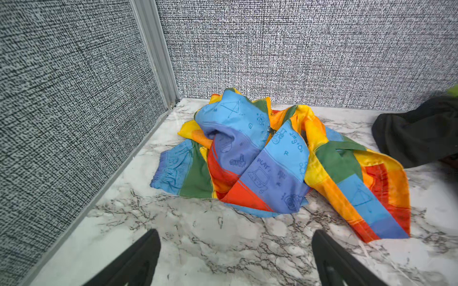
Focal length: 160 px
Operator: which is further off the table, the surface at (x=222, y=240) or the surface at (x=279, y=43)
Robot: The surface at (x=279, y=43).
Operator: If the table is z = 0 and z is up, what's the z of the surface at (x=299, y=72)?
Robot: 6.3 centimetres.
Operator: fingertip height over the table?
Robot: 12.9 centimetres.
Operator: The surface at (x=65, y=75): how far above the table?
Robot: 13.6 centimetres.
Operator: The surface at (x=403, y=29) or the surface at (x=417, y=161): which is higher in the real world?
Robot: The surface at (x=403, y=29).
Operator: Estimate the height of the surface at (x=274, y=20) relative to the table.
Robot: 17.4 centimetres.
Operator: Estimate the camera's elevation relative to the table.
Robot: 23.1 centimetres.
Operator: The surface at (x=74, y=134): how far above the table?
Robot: 5.8 centimetres.
